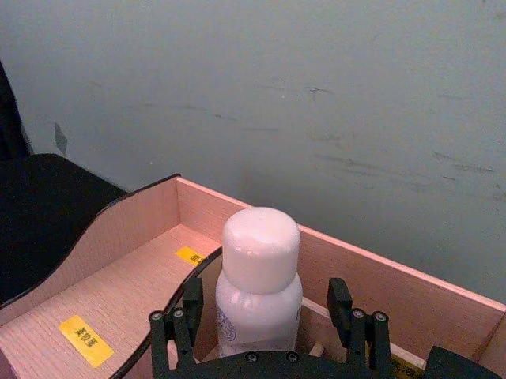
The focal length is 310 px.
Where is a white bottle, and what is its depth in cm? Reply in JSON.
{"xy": [258, 287], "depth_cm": 13.6}
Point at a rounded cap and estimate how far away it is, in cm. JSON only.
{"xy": [261, 241], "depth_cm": 13.0}
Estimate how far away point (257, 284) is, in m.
0.14
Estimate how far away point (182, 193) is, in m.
0.31
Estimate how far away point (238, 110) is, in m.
0.34
